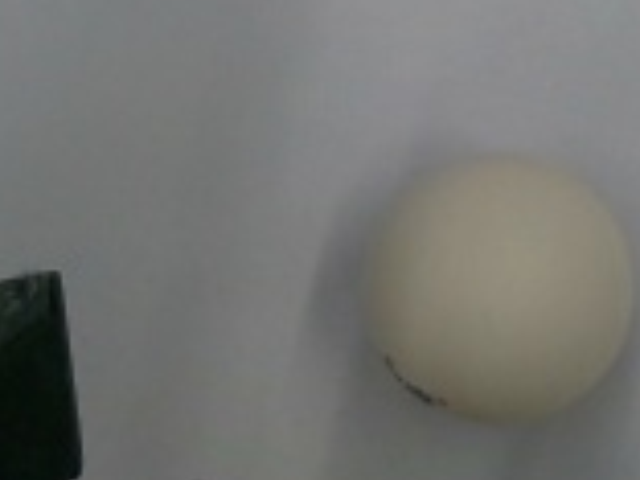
Which is the far one, point column 293, row 75 or point column 518, row 322? Answer: Depth comparison of point column 293, row 75 and point column 518, row 322: the farther is point column 293, row 75.
what depth is point column 330, row 268 at Answer: The estimated depth of point column 330, row 268 from the camera is 16.5 cm.
Straight-line distance, point column 518, row 322 to point column 293, row 75? Answer: Measured in 3D, the distance from point column 518, row 322 to point column 293, row 75 is 6.8 cm.
Point column 59, row 153 is how far from the camera? Answer: The depth at point column 59, row 153 is 17.6 cm.
What distance is point column 490, row 22 from the camera at? Answer: In this image, the depth of point column 490, row 22 is roughly 15.7 cm.
Compute the depth of point column 22, row 182 in camera coordinates. Answer: Along the camera's viewing axis, point column 22, row 182 is 17.8 cm out.
Roughly how far is point column 490, row 22 from point column 198, row 363 in the actual scene? Answer: The distance from point column 490, row 22 to point column 198, row 363 is 8.3 cm.
